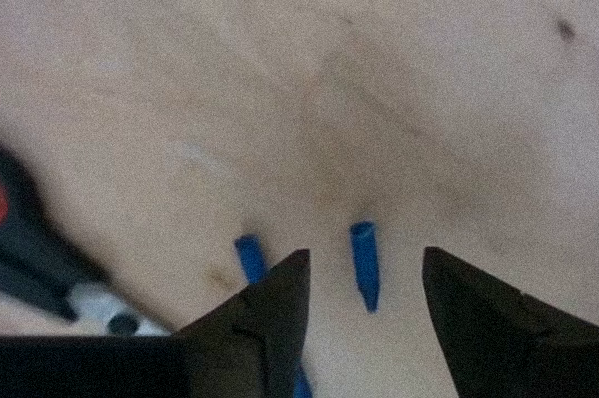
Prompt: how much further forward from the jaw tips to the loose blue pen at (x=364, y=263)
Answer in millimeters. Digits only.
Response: 9

